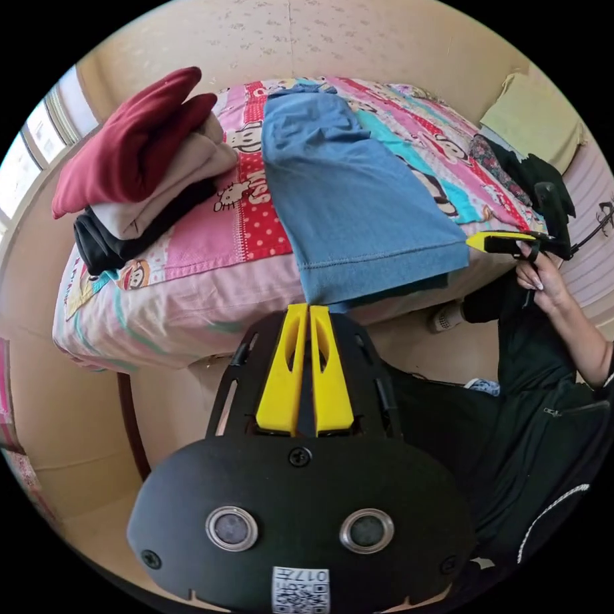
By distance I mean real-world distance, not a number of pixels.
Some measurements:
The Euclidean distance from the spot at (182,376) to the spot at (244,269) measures 95.7 centimeters.
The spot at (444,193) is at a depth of 30.2 centimeters.
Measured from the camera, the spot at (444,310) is 82.9 centimeters away.
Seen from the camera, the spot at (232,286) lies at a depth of 25.5 centimeters.
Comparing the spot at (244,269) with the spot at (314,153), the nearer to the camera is the spot at (244,269).
